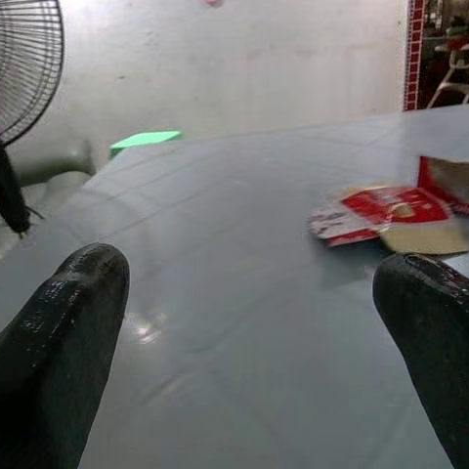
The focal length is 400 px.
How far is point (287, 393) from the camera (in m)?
0.21
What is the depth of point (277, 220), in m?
0.41
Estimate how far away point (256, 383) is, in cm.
21.7
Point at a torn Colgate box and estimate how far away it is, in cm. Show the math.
Pixel: (411, 220)
Endpoints: (313, 213), (456, 222)
Size in pixels = √((456 − 313)² + (222 − 213)²) = 143 px
Real size ≈ 12.3 cm
Distance = focal length × real size ÷ size in pixels = 400 × 12.3 ÷ 143 = 34.4 cm
